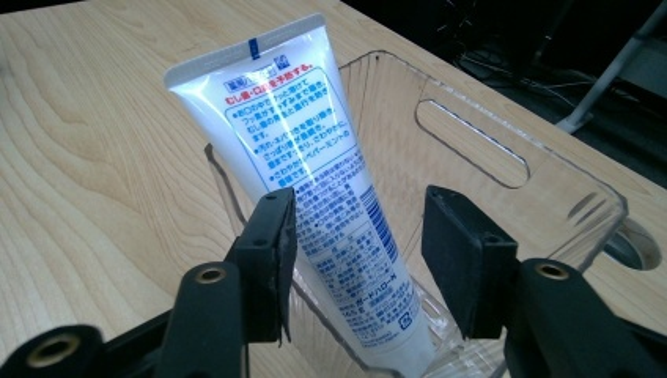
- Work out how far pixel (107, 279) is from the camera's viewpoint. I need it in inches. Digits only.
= 7.5
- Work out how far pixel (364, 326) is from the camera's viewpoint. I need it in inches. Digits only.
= 5.3
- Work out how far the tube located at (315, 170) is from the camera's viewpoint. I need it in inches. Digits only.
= 4.7
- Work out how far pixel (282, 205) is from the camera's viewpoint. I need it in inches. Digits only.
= 3.4
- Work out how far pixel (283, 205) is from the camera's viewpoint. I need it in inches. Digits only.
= 3.4
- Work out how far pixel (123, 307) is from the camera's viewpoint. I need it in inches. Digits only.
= 7.2
